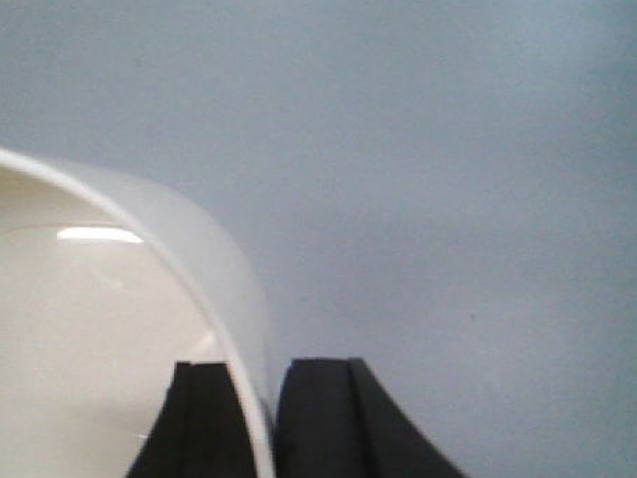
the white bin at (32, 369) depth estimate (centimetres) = 15.8
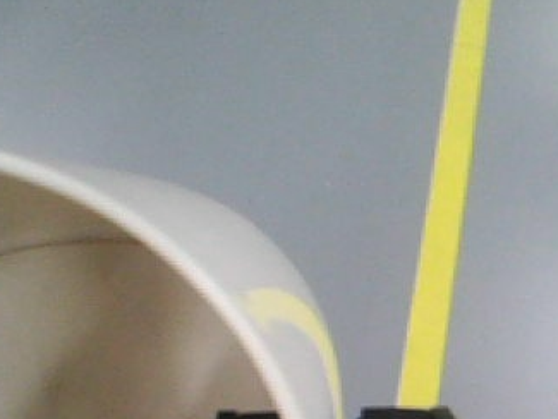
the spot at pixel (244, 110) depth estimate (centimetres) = 143.5
